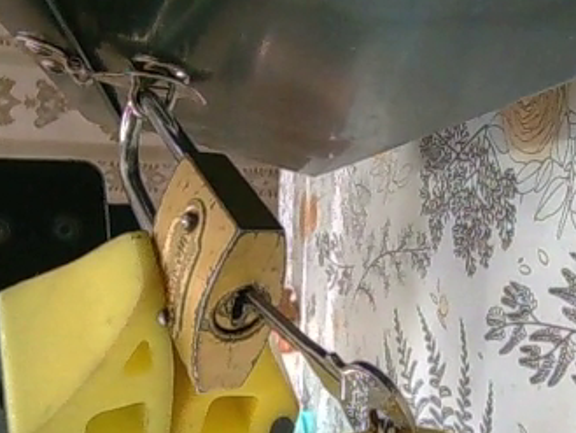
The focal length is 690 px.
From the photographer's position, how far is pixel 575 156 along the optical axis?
0.505 ft

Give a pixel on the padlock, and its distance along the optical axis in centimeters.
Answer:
(223, 283), 10.3 centimeters

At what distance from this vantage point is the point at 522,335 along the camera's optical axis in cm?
17.7

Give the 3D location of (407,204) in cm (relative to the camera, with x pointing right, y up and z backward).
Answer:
(4.9, 0.5, -27.9)

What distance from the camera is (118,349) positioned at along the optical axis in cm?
11.4

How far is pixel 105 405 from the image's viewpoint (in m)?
0.12

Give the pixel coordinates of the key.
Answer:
(321, 360)

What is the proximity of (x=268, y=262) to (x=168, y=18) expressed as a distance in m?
0.04

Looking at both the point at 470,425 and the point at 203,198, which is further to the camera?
the point at 470,425

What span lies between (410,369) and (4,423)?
0.578 ft

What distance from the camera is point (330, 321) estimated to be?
0.42 m

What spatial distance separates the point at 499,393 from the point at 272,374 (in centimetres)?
9.0

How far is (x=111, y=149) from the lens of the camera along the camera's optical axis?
0.73 m

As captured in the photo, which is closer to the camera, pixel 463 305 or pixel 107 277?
pixel 107 277

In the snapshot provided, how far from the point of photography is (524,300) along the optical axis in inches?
6.99

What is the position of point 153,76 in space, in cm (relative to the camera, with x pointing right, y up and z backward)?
(-2.6, 2.7, -13.8)

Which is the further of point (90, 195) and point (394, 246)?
point (394, 246)

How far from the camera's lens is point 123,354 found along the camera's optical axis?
0.377 ft

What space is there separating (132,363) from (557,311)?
101 millimetres
